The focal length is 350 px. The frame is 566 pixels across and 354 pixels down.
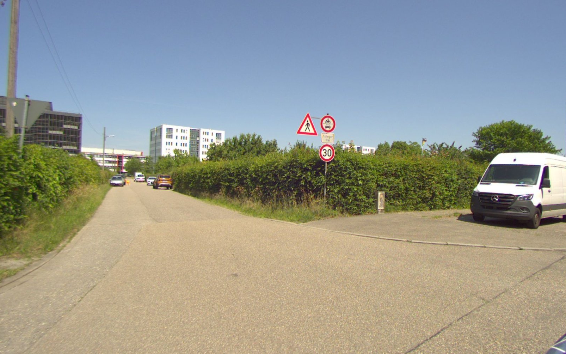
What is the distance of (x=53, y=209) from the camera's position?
9.50m

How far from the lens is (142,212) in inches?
560

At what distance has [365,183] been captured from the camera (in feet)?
42.8

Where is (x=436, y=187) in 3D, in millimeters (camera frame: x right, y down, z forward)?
(6925, 445, 15887)

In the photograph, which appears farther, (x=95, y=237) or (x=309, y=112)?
(x=309, y=112)

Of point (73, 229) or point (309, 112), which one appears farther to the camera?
point (309, 112)

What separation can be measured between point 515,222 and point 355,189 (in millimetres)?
5717

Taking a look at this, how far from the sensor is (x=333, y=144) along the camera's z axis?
12251 mm

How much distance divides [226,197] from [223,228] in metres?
9.57

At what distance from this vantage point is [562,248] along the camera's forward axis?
25.7 ft

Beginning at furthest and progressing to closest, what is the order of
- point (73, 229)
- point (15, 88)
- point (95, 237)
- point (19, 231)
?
1. point (15, 88)
2. point (73, 229)
3. point (95, 237)
4. point (19, 231)

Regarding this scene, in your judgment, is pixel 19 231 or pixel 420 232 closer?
pixel 19 231

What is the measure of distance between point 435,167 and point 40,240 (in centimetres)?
1524

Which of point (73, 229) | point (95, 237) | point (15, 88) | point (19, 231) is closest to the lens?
point (19, 231)

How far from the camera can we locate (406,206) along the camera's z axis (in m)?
14.8

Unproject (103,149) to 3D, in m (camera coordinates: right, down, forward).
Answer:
(-25.96, -3.88, 50.48)

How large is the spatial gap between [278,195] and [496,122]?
150ft

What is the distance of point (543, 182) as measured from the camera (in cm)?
1176

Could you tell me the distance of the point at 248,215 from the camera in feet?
44.4

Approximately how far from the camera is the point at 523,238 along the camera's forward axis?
347 inches

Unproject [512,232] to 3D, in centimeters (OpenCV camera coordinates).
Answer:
(635, 147, 974)

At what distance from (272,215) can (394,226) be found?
446 cm

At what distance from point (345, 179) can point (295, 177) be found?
1.85 meters
